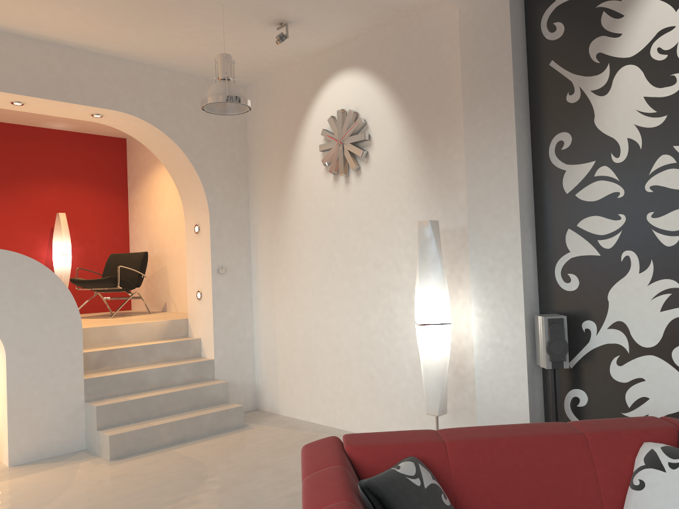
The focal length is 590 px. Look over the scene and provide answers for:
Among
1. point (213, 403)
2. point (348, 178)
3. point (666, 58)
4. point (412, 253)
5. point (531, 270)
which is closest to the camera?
point (666, 58)

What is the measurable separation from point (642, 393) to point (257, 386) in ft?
12.8

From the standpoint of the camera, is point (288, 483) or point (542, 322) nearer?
point (542, 322)

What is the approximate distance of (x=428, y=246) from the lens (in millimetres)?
4121

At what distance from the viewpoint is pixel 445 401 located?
415cm

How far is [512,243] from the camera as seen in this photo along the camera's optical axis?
3.89 m

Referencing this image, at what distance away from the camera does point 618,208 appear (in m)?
3.60

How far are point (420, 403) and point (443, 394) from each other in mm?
682

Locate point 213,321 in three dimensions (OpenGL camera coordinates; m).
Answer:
(-1.28, -0.69, -6.01)

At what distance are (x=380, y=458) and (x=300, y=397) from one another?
3.52 meters

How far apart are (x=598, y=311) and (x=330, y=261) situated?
97.5 inches

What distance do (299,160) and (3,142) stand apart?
424 centimetres

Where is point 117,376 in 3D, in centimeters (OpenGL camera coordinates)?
(-200, -109, -529)

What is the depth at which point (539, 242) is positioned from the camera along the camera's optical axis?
156 inches

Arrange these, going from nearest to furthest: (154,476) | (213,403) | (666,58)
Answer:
(666,58)
(154,476)
(213,403)

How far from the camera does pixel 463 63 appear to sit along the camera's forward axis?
4155 millimetres

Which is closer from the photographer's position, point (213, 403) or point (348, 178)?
point (348, 178)

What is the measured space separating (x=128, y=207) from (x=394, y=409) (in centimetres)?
545

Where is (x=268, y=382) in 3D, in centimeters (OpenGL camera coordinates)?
(-74, -134, -616)

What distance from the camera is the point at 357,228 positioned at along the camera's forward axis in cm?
521

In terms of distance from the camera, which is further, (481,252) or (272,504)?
(481,252)

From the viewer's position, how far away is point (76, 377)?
16.5 ft

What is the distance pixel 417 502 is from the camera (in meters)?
2.07
